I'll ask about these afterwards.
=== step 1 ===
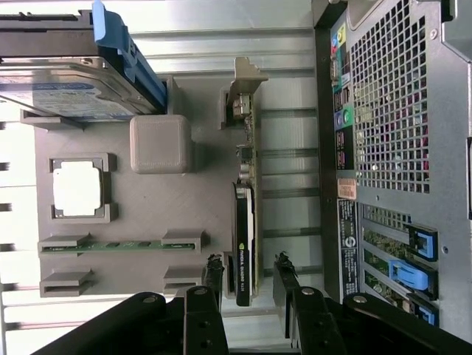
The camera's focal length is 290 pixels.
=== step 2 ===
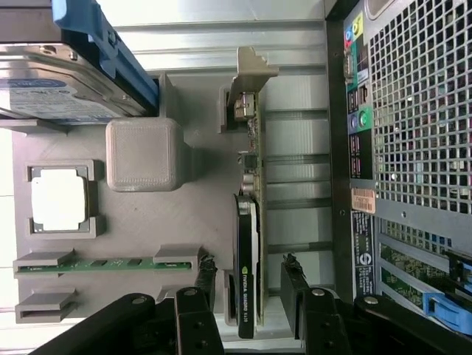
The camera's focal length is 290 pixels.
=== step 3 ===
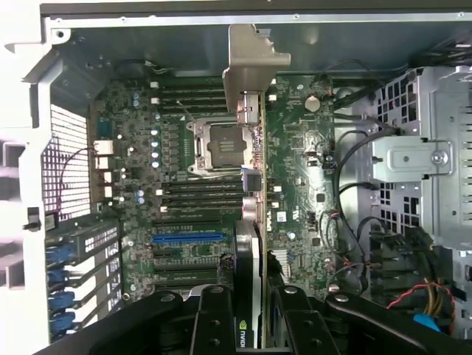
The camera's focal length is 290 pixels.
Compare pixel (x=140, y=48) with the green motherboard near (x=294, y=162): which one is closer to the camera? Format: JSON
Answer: {"result": "pixel (x=140, y=48)"}
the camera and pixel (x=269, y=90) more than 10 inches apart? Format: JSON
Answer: {"result": true}
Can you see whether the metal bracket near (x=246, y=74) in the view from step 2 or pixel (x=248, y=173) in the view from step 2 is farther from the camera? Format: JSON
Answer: {"result": "pixel (x=248, y=173) in the view from step 2"}
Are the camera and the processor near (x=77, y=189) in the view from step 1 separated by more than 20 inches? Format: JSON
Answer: {"result": false}
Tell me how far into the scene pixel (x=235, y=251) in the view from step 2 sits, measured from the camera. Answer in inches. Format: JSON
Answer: {"result_in": 7.3}
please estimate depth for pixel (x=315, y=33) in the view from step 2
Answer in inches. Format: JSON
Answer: {"result_in": 10.1}
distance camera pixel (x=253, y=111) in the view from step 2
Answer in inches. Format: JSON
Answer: {"result_in": 6.9}
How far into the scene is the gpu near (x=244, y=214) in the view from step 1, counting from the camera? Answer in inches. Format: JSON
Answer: {"result_in": 8.2}
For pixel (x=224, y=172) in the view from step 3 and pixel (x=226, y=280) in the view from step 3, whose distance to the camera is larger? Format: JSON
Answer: {"result": "pixel (x=224, y=172) in the view from step 3"}
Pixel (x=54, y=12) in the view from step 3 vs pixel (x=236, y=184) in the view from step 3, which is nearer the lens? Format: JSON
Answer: {"result": "pixel (x=54, y=12) in the view from step 3"}
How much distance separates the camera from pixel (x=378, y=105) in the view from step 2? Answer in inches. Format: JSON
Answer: {"result_in": 7.7}
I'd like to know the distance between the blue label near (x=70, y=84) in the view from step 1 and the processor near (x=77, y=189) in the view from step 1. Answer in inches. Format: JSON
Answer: {"result_in": 5.0}
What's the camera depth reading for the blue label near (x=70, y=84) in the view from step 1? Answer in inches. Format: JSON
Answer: {"result_in": 6.4}
